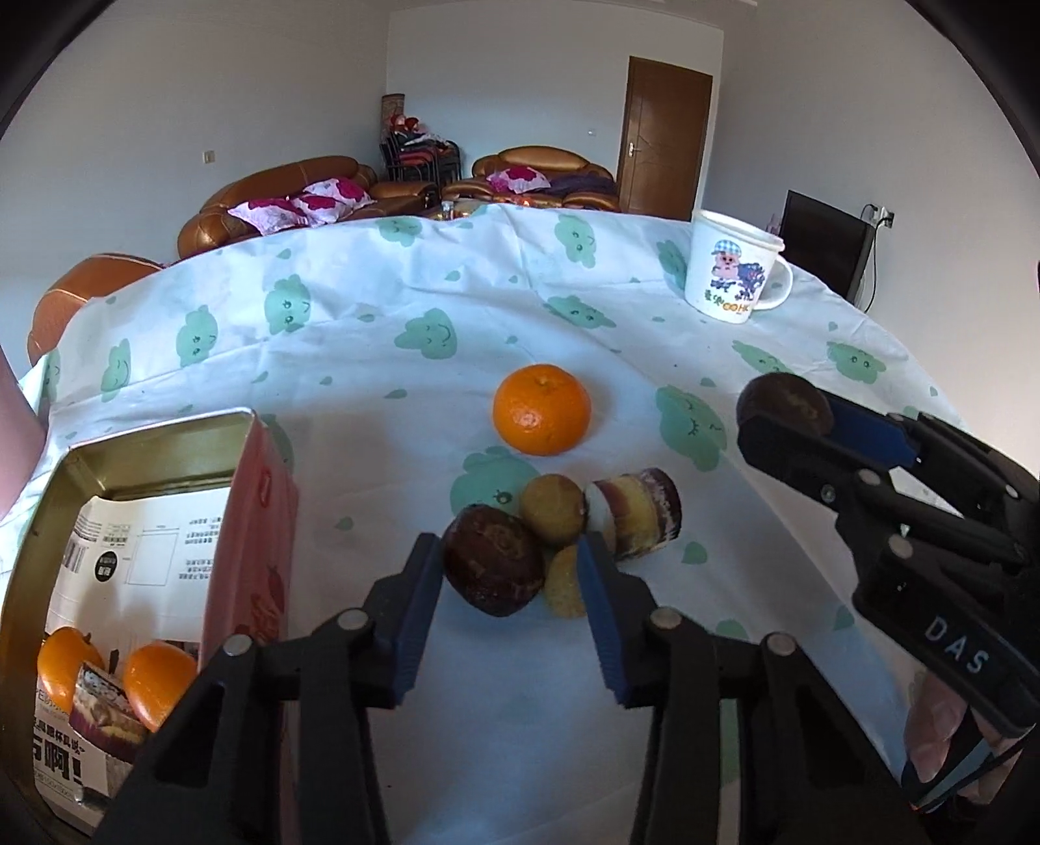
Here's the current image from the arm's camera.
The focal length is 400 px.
Query: After trading the spots of the glossy orange @ 541,408 and the white cartoon mug, which way would the white cartoon mug have moved in the picture, right or left?
Result: left
Query: If a person looks straight into the lens, is the white cartoon mug on their right side relative to the glossy orange @ 541,408?
Result: no
Query: If the items were listed from top to bottom as they appear in the image, would the white cartoon mug come after the layered cake cup?
Result: no
Query: If the layered cake cup gets picked up only if it is not closer to the camera than the white cartoon mug, does the layered cake cup get picked up?
Result: no
